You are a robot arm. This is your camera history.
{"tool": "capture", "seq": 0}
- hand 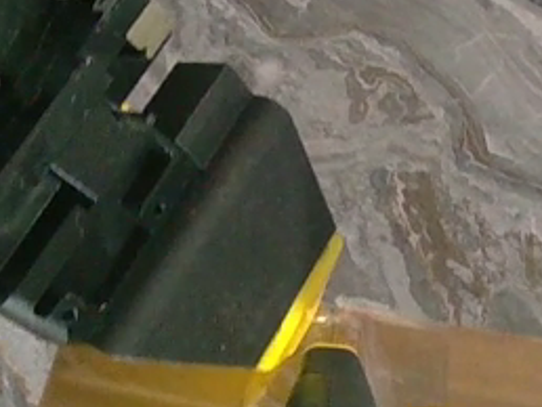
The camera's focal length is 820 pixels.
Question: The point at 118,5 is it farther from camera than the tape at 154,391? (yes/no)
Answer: no

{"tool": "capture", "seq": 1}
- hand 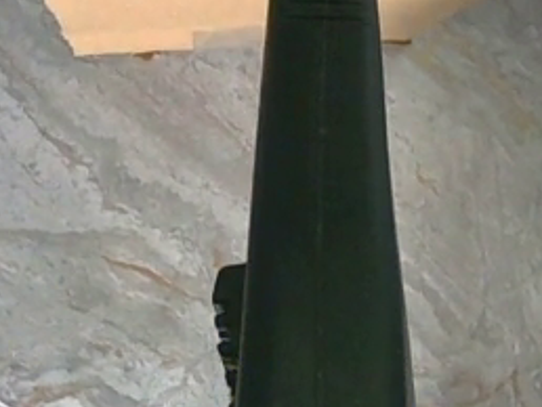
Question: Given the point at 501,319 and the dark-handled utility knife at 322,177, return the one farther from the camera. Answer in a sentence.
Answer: The point at 501,319, it's more distant.

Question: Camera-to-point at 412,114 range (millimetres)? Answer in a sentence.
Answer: The depth is 331 mm.

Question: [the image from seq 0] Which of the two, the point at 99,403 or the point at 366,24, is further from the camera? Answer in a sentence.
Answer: That would be the point at 366,24.

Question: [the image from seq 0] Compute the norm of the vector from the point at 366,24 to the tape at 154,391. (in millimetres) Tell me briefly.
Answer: Roughly 361 mm.

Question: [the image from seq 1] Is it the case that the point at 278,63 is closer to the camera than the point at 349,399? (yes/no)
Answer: no

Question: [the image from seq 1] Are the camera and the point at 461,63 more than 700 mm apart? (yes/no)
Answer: no

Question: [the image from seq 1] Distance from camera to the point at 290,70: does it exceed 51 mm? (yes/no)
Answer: yes

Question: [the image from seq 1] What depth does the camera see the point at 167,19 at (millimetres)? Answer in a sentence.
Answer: I'd say 244 mm.

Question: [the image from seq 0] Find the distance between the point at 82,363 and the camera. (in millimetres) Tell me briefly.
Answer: 201 mm, roughly.

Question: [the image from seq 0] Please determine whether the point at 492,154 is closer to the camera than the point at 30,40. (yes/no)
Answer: no

